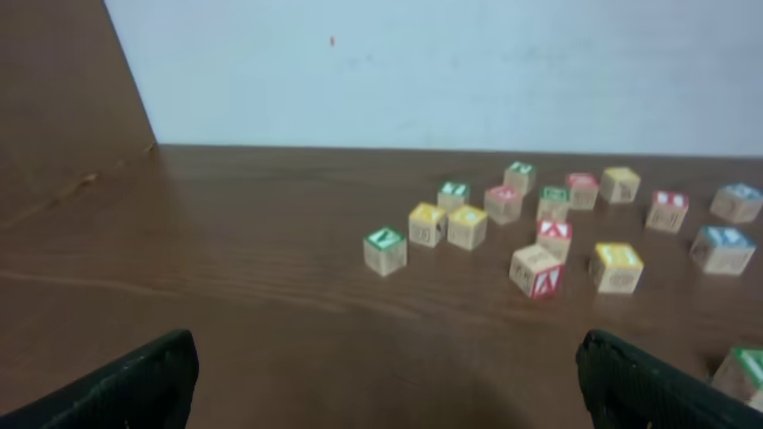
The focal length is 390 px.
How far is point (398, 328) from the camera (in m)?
0.310
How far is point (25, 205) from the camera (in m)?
0.493
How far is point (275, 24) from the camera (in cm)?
55.8
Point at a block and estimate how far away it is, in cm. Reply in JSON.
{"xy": [721, 250], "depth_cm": 33.3}
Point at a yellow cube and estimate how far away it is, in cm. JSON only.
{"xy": [427, 221], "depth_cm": 38.5}
